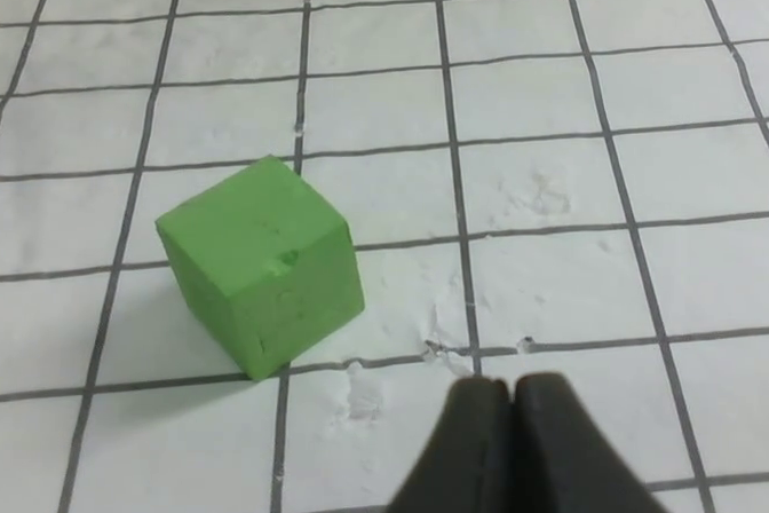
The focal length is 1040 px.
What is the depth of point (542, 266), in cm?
28.8
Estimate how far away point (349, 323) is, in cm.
27.6
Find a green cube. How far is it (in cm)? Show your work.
Position in the image: (256, 238)
Endpoints: (215, 186), (318, 340)
Span in the image = √((318 - 215)² + (340 - 186)²) = 185 px
True span ≈ 4.7 cm
Depth = focal length · true span / span in the image = 1040 · 4.7 / 185 = 26.4 cm
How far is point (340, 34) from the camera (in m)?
0.373
